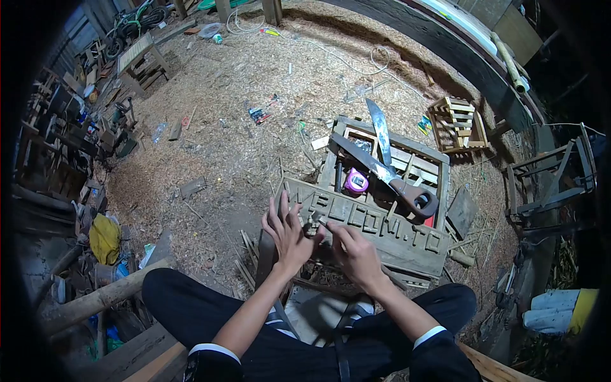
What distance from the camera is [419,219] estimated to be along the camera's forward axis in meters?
0.488

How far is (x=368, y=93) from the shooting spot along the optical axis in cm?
98.9

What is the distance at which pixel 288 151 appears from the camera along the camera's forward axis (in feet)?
3.019

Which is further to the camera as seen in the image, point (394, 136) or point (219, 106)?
point (219, 106)

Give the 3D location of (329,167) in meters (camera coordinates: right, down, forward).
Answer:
(0.043, -0.076, 0.507)

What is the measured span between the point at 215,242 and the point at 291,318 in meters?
0.497

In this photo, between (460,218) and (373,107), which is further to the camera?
(460,218)

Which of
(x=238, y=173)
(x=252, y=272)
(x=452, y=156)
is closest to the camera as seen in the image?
(x=252, y=272)

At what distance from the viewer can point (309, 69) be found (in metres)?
1.021

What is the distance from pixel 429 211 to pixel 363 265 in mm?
249

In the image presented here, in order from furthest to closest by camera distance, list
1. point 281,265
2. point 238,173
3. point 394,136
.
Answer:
point 238,173 > point 394,136 > point 281,265

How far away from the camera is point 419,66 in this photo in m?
0.955

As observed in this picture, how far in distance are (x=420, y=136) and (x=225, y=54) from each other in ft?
4.679

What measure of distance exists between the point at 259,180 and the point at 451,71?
5.033ft

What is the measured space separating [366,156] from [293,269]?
0.332 meters

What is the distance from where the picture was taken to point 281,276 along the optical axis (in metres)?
0.392

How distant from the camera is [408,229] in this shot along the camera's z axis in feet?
1.502

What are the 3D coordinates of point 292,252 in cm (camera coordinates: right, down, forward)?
(-4.5, 12.1, 41.2)

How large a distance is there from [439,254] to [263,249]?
0.660 m

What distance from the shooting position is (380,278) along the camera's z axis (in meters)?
0.333

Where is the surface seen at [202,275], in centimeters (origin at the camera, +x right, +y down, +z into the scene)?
(-51.6, 36.6, 75.8)

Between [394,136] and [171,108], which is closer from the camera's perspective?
[394,136]

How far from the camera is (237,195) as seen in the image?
0.871 m
